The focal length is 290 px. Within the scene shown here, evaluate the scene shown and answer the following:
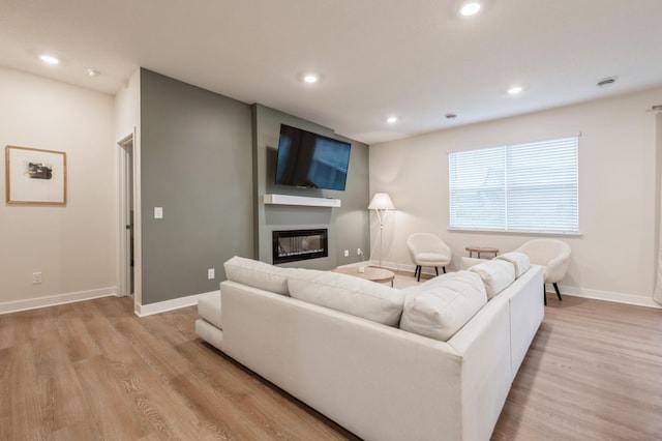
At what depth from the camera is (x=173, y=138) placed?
3264 mm

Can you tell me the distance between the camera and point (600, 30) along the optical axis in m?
2.32

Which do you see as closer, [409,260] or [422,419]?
[422,419]

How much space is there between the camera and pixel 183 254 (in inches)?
132

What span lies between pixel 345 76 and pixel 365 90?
0.45 metres

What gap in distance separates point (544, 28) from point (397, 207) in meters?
3.63

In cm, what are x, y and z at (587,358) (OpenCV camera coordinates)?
(189, 102, 217)

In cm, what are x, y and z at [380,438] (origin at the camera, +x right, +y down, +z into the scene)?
(21, 92, 124)

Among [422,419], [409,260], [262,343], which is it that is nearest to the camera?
[422,419]

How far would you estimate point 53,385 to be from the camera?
1836 mm

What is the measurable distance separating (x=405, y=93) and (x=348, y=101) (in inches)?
29.5

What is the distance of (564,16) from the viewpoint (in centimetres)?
216

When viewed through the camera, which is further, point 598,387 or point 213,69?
point 213,69

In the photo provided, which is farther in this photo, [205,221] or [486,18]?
[205,221]

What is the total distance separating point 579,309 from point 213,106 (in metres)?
4.89

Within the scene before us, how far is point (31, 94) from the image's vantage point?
3.22m

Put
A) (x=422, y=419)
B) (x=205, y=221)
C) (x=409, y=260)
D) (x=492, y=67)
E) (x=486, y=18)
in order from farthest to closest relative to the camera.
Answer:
(x=409, y=260)
(x=205, y=221)
(x=492, y=67)
(x=486, y=18)
(x=422, y=419)

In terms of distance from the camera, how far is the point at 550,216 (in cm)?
406

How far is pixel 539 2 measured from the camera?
2020 millimetres

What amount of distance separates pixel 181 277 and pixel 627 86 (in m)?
5.51

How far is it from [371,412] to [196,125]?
3.42 metres

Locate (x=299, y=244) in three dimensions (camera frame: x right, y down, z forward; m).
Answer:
(-0.50, 0.38, 4.62)

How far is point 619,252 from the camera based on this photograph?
3.60 meters
